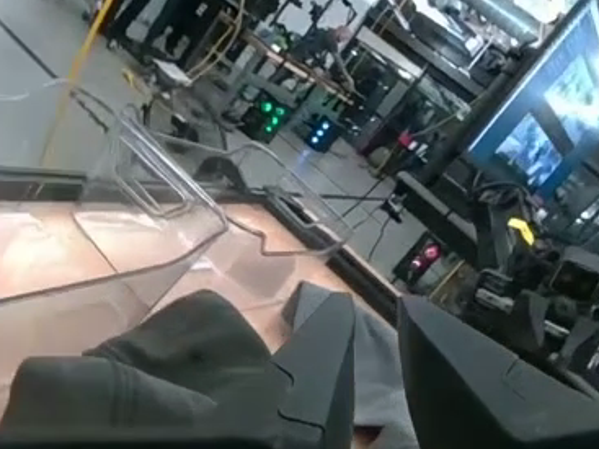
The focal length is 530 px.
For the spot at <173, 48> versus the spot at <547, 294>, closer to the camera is the spot at <547, 294>.
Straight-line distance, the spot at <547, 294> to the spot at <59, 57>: 12.4 ft.
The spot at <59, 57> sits 11.8 ft from the camera.
